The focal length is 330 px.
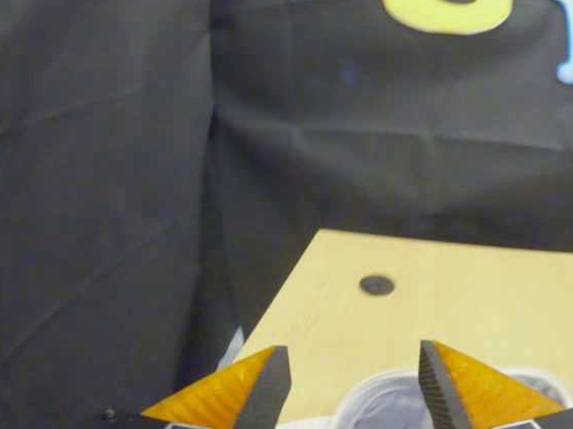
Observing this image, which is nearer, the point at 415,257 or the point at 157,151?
the point at 415,257

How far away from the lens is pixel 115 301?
642mm

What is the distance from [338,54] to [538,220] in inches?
27.10

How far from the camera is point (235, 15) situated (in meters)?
0.78

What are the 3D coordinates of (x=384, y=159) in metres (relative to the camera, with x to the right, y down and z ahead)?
(0.238, -0.157, 0.757)

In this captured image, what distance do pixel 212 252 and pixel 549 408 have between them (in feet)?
3.32

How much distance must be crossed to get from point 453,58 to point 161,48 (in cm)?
71.8

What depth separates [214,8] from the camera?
796 millimetres

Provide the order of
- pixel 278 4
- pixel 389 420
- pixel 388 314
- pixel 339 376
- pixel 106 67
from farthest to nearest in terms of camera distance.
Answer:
pixel 278 4 > pixel 106 67 > pixel 388 314 > pixel 339 376 > pixel 389 420

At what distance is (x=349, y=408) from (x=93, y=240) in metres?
0.60

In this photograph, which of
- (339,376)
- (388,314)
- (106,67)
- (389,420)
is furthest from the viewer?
(106,67)

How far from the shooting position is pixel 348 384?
1.092 ft

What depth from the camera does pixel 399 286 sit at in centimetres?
49.1

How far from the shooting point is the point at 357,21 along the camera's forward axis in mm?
648

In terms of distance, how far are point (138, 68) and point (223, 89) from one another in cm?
31.4

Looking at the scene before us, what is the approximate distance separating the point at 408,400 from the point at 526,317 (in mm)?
267

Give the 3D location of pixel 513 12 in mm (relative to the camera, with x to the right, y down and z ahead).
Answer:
(488, -547, 462)

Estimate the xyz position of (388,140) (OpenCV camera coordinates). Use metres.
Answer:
(0.243, -0.206, 0.737)

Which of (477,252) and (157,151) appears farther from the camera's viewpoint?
(157,151)

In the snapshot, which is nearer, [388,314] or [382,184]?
[388,314]

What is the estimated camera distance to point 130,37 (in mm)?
579

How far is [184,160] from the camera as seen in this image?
859mm

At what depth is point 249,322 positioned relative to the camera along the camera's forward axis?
1.19 m
